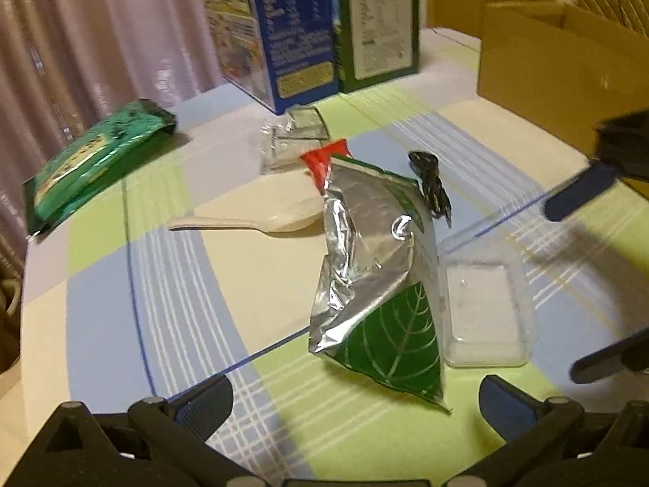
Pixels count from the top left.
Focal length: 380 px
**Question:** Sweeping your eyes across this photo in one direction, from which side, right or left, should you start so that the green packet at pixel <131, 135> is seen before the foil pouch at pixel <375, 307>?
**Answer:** left

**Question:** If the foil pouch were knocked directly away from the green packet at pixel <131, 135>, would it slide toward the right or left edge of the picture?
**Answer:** right

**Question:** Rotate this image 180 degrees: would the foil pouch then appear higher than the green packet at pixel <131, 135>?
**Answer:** yes

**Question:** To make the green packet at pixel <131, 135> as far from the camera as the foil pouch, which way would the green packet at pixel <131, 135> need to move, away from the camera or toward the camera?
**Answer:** toward the camera

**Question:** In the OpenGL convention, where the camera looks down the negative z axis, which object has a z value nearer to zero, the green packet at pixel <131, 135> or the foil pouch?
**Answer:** the foil pouch

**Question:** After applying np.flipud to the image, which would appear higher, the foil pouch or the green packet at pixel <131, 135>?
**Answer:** the foil pouch

